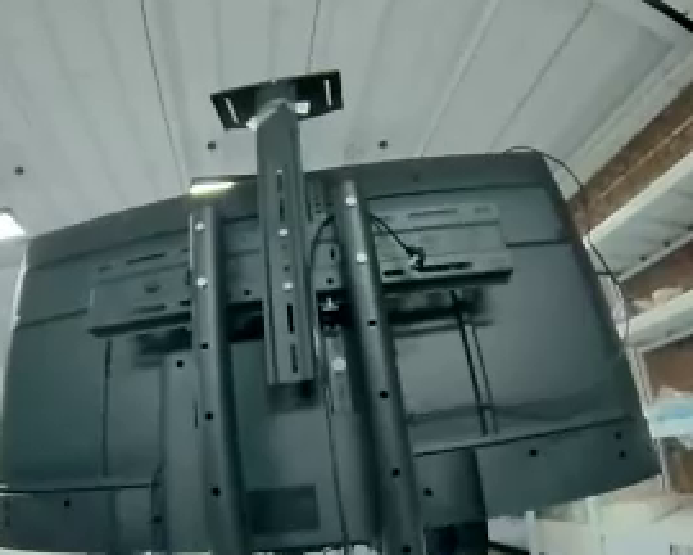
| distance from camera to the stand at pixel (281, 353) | 51.7 cm. |
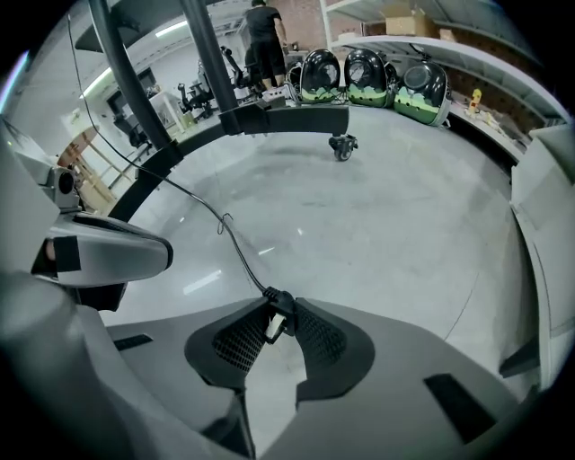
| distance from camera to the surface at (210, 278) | 18.4 cm. |
